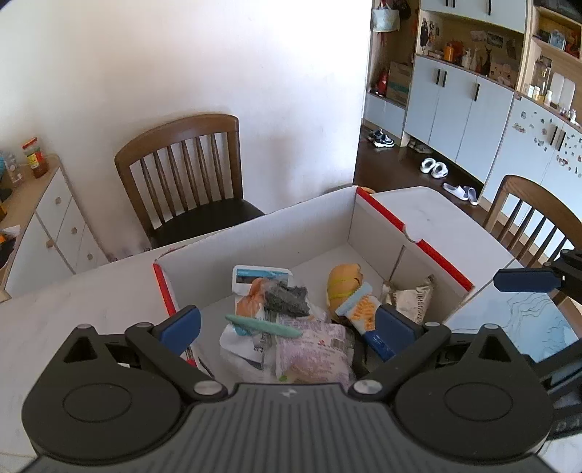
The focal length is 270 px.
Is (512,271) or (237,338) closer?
(512,271)

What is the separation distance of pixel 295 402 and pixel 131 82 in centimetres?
99.1

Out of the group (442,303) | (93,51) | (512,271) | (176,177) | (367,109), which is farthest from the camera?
(367,109)

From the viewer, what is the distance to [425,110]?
1995mm

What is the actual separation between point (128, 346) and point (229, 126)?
3.072ft

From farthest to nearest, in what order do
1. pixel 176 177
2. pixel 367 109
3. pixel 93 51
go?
1. pixel 367 109
2. pixel 176 177
3. pixel 93 51

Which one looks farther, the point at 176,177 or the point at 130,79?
the point at 176,177

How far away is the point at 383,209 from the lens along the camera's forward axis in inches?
13.07

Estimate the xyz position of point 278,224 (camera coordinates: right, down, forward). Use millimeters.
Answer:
(-12, -21, 329)

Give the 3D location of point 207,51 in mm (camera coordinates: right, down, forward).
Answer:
(-273, -643, 723)

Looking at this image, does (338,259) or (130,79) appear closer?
(338,259)

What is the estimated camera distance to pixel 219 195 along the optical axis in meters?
1.074

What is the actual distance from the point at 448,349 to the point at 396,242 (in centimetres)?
26.7

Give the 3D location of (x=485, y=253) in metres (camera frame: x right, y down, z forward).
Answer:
(0.378, 0.022, 0.421)

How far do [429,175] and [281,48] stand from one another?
1801 mm

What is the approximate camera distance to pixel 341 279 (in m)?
0.329

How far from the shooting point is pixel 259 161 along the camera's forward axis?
1.113 m

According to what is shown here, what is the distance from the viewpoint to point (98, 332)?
0.309m

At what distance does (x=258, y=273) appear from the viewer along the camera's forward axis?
0.307 metres

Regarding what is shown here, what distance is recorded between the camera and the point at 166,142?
81.5cm

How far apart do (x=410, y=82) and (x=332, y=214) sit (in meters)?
2.419

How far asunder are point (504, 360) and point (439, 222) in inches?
19.07

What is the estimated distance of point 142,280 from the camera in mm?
378
